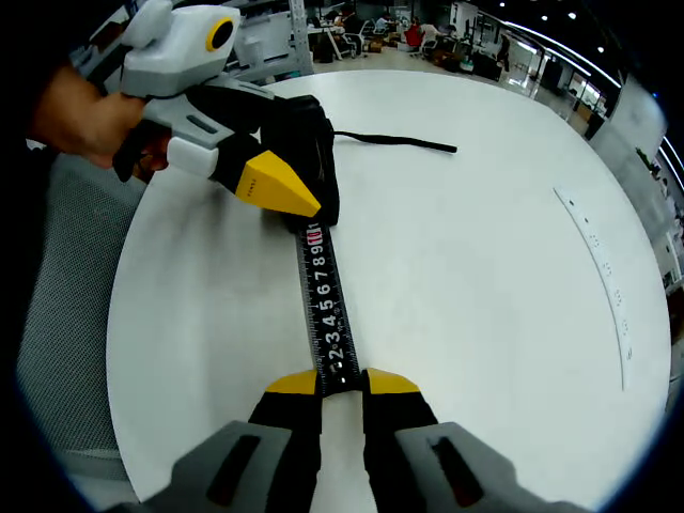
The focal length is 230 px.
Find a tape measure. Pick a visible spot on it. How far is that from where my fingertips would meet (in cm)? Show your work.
Where the fingertips would meet: at (351, 367), depth ≈ 12.5 cm
Tape measure: at (331, 339), depth ≈ 11.2 cm
Ahead = object depth - fingertip depth = 11.2 - 12.5 = -1.3 cm
Right of the fingertips ≈ -1.1 cm
Down from the fingertips ≈ -2.3 cm
Straight-line distance = √(ahead² + right² + down²) = √((-1.3)² + (-1.1)² + (-2.3)²) = 2.9 cm
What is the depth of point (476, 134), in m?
0.242
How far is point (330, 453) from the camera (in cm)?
10.1
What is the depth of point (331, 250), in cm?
14.8
